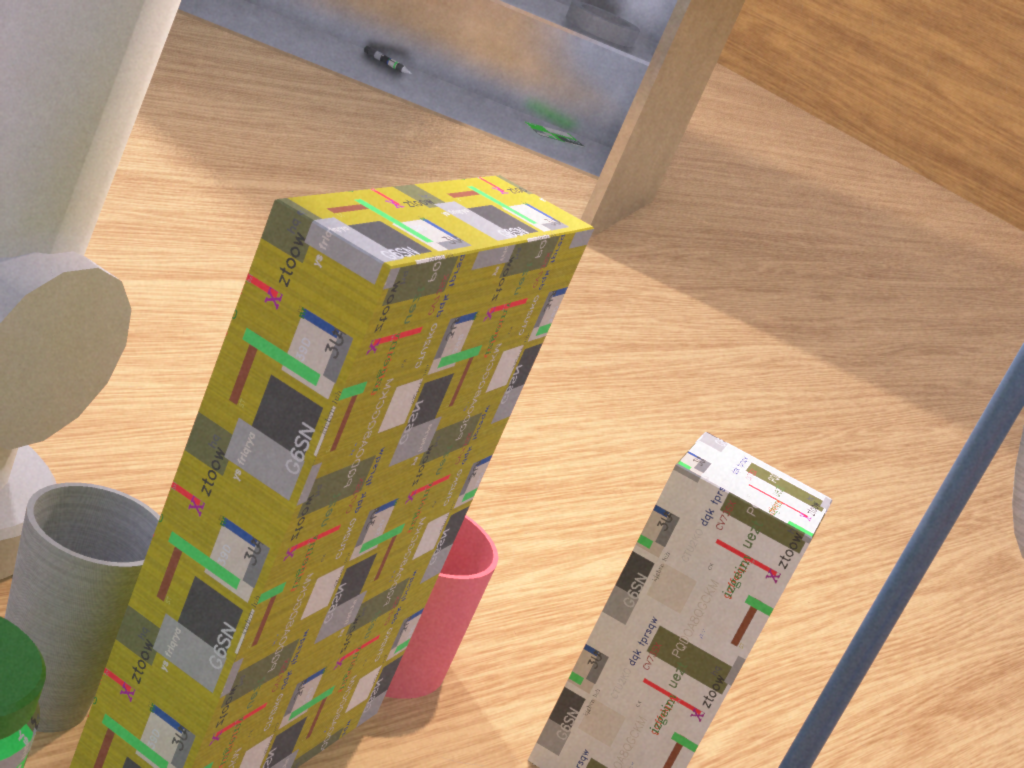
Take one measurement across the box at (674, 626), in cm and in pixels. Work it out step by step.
True size ≈ 7.7 cm
Endpoints: (611, 593), (743, 663)
Size in the image = sqrt((743 - 611)^2 + (663 - 593)^2) = 149 px
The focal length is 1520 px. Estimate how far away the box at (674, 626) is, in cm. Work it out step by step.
Depth = focal length * true size / size in the image = 1520 * 7.7 / 149 = 78.6 cm
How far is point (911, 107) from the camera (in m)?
3.493
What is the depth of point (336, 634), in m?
0.711
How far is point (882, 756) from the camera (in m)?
1.011
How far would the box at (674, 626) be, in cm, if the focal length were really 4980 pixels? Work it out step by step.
Depth = focal length * true size / size in the image = 4980 * 7.7 / 149 = 257.4 cm
